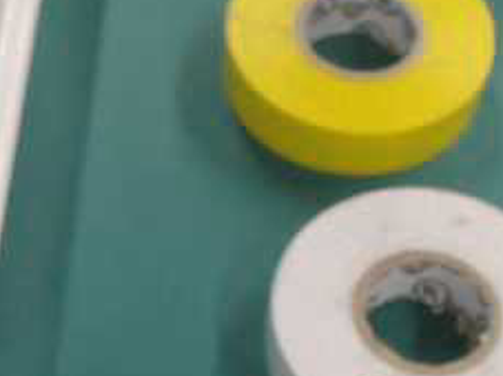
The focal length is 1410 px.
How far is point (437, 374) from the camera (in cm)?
34.1
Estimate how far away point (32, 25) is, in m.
0.372
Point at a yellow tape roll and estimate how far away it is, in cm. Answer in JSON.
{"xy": [362, 118], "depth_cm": 38.3}
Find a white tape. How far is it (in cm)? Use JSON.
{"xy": [442, 251], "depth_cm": 36.0}
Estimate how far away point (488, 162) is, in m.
0.397
